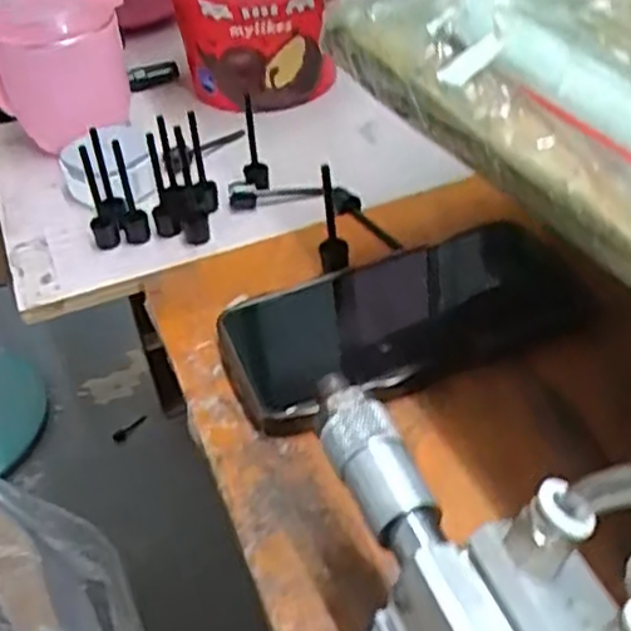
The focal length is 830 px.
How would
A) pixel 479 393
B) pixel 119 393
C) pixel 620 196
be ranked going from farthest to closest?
pixel 119 393 → pixel 479 393 → pixel 620 196

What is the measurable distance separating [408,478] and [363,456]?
1.6 cm

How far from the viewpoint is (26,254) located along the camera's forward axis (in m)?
0.46

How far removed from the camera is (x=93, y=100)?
575mm

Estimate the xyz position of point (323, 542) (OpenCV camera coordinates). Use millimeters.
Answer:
(3, 85, 319)

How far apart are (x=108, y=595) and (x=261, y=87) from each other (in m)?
0.51

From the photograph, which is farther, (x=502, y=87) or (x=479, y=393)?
(x=479, y=393)

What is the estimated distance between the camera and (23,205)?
517mm

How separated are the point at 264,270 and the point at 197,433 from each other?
12.1 centimetres

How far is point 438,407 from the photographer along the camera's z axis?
367 millimetres

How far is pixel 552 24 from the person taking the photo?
296mm

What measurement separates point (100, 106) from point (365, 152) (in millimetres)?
196

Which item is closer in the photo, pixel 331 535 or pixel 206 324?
pixel 331 535

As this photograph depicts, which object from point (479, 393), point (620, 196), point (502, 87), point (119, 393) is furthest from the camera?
point (119, 393)

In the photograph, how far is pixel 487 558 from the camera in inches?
8.03

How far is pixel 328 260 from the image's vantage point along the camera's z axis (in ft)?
1.37

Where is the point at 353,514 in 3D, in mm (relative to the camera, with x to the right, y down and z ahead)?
(15, 77, 330)

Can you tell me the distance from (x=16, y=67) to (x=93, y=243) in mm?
148

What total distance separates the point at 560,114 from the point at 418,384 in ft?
0.47

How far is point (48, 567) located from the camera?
2.101 ft

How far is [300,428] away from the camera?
0.35 meters

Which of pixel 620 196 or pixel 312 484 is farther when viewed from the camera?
pixel 312 484

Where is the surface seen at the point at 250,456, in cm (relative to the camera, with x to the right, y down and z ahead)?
(-2.7, 5.8, 35.0)
